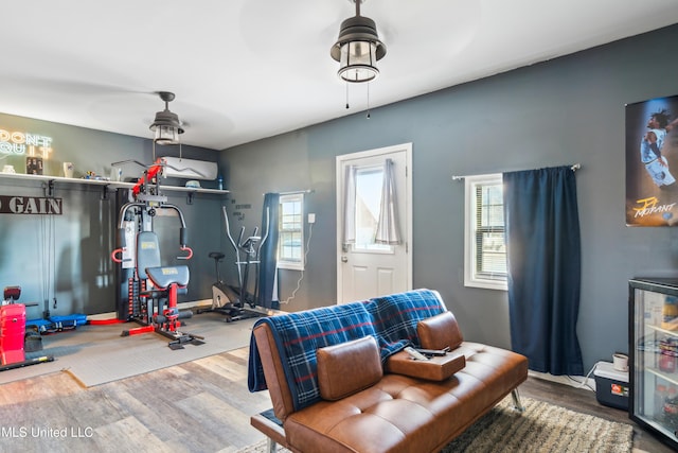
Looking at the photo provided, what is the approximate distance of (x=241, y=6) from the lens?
8.00 feet

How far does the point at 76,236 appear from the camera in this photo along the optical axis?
5.21m

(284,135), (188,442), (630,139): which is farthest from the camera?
(284,135)

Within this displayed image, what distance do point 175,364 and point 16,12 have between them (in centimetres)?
301

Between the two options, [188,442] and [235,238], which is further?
[235,238]

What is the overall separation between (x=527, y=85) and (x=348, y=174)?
211 cm

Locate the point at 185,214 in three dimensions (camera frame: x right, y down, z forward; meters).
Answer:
(-2.55, -0.19, 6.31)

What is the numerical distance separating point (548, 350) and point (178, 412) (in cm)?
289

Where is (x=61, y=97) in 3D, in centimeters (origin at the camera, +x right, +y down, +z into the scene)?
(-297, -139, 406)

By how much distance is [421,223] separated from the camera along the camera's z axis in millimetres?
4012

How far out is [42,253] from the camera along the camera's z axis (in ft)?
16.2

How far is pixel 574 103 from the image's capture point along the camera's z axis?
3.06 meters

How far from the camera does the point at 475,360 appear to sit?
7.91 feet

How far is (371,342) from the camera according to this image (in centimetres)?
212

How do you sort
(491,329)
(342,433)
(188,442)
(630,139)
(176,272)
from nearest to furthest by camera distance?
1. (342,433)
2. (188,442)
3. (630,139)
4. (491,329)
5. (176,272)

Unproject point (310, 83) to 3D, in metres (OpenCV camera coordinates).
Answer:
(-0.27, -1.40, 3.71)

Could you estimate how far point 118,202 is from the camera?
5410mm

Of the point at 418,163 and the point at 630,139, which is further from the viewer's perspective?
the point at 418,163

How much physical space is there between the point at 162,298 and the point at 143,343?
649 millimetres

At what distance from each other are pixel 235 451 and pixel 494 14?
3.19m

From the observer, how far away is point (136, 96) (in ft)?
13.2

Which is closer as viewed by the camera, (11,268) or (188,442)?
(188,442)

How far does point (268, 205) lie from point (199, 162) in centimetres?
169
